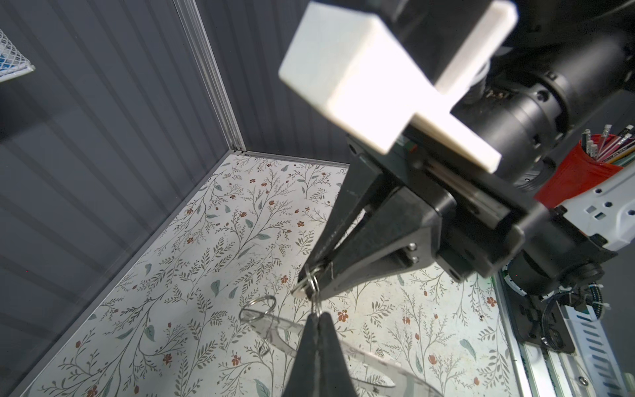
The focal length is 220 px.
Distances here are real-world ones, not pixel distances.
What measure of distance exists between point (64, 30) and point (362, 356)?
67.2 cm

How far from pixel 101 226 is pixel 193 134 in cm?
29.8

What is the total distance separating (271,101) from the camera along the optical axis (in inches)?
25.49

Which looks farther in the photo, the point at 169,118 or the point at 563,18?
the point at 169,118

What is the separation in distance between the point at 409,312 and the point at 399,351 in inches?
2.34

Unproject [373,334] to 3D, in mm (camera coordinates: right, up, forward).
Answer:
(90, -205, 359)

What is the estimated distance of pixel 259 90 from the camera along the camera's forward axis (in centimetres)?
63.8

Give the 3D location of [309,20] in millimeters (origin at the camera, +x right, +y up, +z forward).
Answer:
(-2, 49, 65)

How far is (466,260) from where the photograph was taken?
0.123 metres

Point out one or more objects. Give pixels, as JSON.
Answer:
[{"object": "tiny grey-silver metal key", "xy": [298, 291]}]

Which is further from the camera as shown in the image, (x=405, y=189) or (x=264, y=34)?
(x=264, y=34)

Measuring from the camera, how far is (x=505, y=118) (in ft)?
0.360

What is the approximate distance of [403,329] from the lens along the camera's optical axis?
1.183 ft

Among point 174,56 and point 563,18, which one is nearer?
point 563,18

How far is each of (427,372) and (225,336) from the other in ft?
1.044

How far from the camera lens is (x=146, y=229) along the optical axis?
540mm

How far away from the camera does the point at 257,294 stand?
418 millimetres

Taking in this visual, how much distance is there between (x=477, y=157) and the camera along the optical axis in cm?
9.2
